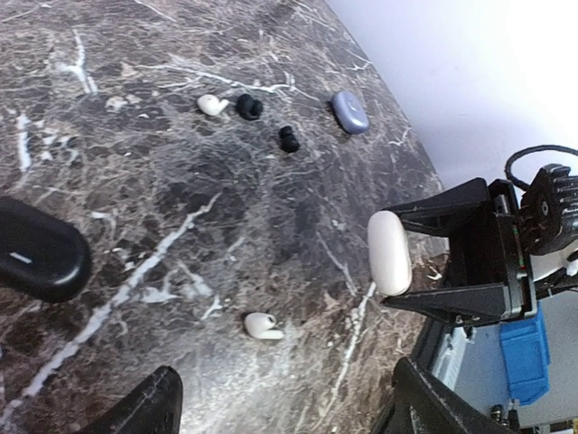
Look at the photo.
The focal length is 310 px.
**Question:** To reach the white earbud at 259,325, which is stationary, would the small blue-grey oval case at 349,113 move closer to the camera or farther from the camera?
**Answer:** Closer.

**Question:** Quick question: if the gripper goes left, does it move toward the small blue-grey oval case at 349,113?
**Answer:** Nope.

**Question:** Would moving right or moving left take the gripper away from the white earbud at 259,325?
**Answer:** Right.

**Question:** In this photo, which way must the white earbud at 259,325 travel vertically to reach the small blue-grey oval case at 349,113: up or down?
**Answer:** Up.

